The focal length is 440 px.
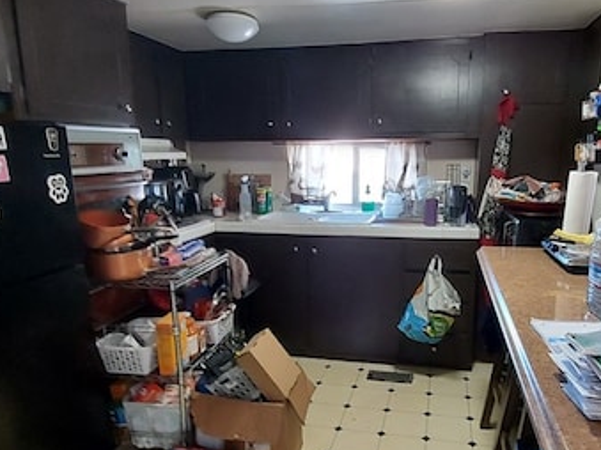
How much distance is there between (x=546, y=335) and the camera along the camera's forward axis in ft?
3.06

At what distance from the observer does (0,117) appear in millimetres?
1816

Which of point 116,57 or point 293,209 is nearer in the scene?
point 116,57

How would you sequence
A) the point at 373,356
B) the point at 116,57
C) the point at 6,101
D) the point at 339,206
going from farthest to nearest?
the point at 339,206 → the point at 373,356 → the point at 116,57 → the point at 6,101

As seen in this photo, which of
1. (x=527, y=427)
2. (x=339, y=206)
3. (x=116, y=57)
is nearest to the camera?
(x=527, y=427)

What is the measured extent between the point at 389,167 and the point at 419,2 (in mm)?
1187

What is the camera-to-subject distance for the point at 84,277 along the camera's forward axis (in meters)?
1.76

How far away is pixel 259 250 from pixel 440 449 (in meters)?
1.63

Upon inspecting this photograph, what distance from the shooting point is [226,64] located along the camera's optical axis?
127 inches

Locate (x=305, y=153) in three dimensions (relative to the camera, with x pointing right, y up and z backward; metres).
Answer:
(0.07, 0.50, -3.37)

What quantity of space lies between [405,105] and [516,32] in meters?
0.75

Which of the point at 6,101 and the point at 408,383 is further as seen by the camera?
the point at 408,383

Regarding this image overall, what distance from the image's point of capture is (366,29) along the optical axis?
2.66m

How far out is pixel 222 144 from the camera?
11.7 ft

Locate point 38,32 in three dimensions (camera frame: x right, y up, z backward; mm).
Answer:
(-972, 709, -1935)

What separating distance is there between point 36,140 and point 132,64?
4.20 feet

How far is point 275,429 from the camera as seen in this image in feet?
5.61

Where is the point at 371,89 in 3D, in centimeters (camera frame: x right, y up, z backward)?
(49, 85, -293)

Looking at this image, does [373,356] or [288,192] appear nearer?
[373,356]

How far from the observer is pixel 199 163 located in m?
3.60

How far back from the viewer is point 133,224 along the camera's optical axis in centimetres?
222

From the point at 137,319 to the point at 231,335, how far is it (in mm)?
475

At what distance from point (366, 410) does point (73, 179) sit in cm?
173
